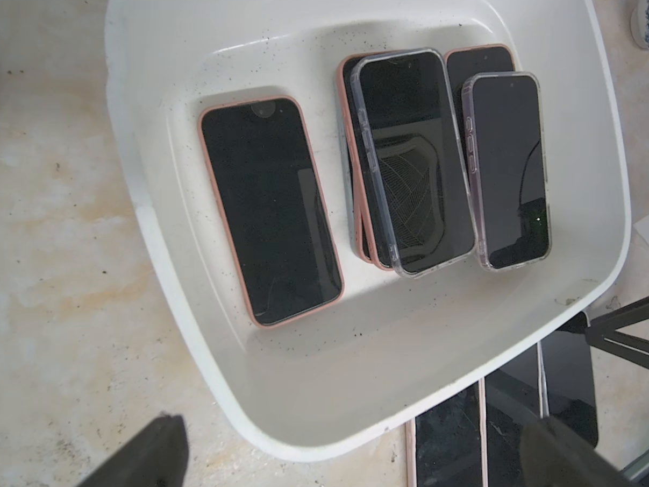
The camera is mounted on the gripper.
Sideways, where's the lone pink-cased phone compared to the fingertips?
I'd say 5.0 cm left.
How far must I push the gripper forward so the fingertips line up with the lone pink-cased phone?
16.8 cm forward.
